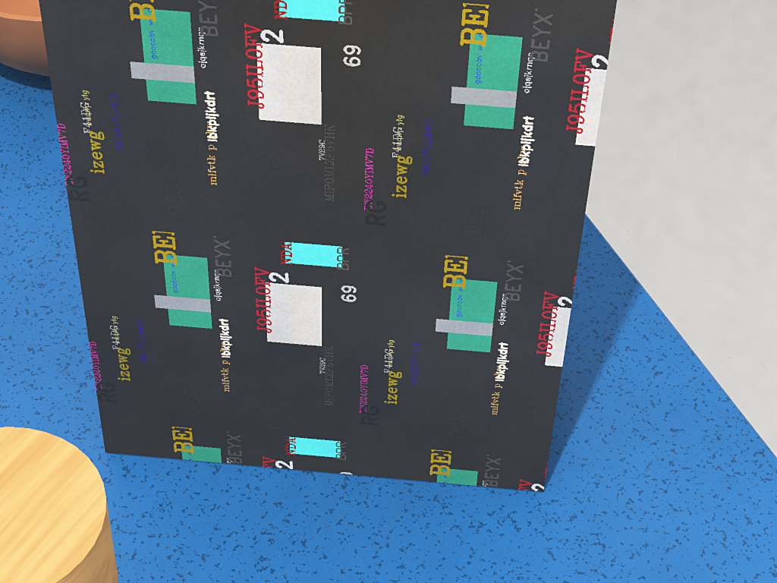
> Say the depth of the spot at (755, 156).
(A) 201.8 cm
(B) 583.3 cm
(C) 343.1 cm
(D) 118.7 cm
A
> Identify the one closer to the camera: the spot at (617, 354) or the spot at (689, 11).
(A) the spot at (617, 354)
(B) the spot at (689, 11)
A
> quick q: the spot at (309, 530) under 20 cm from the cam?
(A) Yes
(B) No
B
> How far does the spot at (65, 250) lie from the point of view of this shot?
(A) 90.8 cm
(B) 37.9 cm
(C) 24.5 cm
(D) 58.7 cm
D
